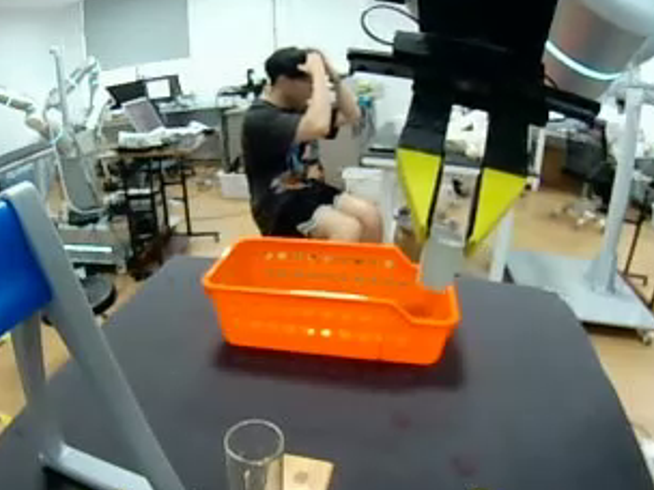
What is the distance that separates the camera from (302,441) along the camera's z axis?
0.40 metres

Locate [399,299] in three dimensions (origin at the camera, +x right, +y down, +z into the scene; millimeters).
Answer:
(100, 74, 623)

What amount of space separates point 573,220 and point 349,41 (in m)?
2.96

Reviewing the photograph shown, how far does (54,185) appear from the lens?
4137mm

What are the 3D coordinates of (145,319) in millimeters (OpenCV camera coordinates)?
(-254, 98, 599)

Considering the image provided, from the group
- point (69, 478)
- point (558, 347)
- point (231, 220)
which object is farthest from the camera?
point (231, 220)

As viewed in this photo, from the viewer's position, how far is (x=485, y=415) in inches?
17.16

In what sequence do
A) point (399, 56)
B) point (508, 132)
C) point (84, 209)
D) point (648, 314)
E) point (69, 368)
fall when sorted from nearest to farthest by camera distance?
point (508, 132), point (399, 56), point (69, 368), point (648, 314), point (84, 209)

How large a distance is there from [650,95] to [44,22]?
623.8 cm

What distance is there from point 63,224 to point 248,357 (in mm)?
2602

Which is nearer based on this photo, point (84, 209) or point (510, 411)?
point (510, 411)

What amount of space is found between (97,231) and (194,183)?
207.1cm

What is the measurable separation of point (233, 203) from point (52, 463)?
3514 mm

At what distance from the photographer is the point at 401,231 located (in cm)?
242.6

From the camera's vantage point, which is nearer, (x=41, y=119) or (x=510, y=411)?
(x=510, y=411)

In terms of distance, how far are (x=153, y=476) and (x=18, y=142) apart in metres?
5.54

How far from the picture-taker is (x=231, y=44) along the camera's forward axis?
511.2 cm

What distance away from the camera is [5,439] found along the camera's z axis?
1.200ft

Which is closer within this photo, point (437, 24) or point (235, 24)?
point (437, 24)

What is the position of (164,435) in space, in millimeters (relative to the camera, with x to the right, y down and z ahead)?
(-160, 183, 399)

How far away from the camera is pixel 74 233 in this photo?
2.44 m

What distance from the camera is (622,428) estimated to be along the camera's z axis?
40.7cm

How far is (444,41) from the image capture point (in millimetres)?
219
